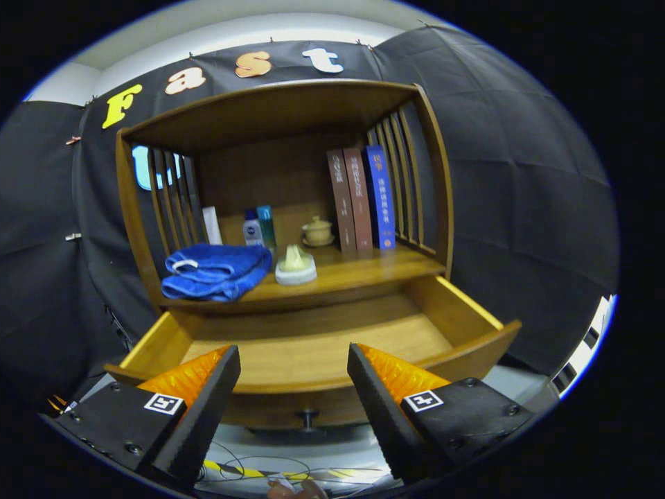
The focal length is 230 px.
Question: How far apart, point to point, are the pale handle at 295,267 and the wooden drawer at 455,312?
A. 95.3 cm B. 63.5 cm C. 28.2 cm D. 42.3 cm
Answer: C

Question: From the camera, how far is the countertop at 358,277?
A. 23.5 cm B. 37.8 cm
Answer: B

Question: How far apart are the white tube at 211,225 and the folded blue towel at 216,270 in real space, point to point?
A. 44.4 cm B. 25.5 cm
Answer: B

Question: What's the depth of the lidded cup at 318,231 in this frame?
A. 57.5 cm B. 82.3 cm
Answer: A

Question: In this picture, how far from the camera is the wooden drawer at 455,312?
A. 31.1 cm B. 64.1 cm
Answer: A

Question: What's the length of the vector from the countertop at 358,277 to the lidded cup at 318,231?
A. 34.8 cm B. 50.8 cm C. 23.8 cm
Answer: C

